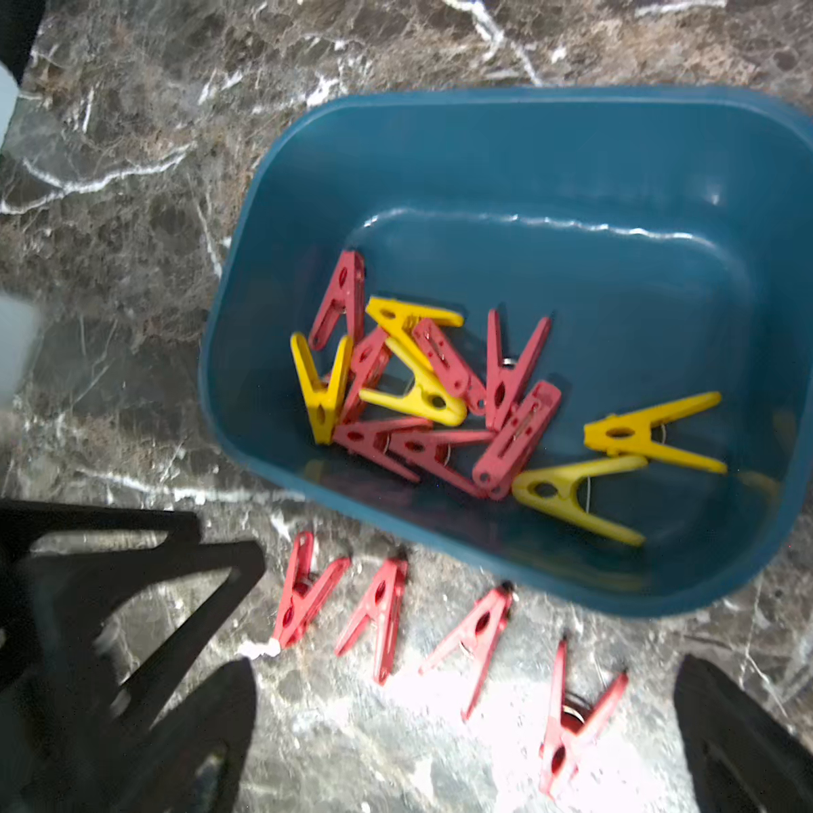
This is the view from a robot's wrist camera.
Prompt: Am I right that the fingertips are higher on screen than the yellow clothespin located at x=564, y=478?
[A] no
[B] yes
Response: [A] no

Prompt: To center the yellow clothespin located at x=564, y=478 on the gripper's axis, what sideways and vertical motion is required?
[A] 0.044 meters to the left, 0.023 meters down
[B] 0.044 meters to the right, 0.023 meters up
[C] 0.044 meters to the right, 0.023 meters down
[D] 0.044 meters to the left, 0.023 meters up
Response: [C] 0.044 meters to the right, 0.023 meters down

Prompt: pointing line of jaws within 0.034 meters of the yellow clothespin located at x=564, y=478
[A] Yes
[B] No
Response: [B] No

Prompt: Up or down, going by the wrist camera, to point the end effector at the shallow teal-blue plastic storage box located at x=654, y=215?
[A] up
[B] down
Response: [A] up

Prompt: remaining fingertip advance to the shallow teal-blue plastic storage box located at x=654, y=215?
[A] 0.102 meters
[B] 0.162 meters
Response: [B] 0.162 meters

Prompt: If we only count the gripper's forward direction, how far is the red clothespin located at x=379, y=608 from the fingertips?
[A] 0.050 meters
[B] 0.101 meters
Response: [B] 0.101 meters

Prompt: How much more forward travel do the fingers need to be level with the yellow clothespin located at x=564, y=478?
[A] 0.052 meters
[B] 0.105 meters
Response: [B] 0.105 meters

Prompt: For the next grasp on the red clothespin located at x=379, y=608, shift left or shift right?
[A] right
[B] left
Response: [B] left

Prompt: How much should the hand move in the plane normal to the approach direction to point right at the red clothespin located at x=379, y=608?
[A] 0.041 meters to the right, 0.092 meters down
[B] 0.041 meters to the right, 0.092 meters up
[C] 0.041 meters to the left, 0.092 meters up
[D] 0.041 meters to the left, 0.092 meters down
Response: [D] 0.041 meters to the left, 0.092 meters down

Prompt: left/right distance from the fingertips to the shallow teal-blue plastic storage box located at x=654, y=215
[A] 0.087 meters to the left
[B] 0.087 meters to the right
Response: [B] 0.087 meters to the right

